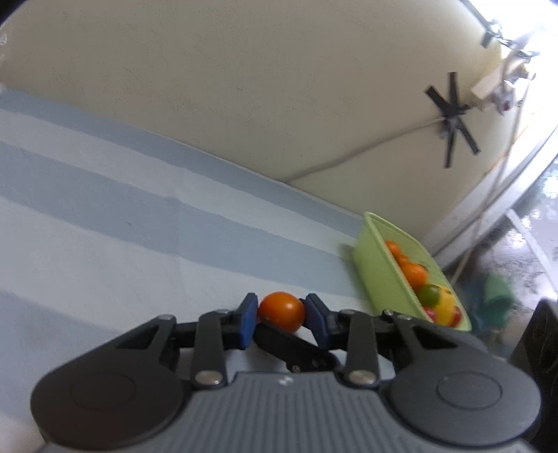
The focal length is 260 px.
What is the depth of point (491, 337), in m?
0.45
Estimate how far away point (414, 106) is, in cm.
33.1
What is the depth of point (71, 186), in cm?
13.7
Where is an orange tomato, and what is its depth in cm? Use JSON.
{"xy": [281, 308], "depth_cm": 14.4}
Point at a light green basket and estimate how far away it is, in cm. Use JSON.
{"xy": [388, 288], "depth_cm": 25.6}
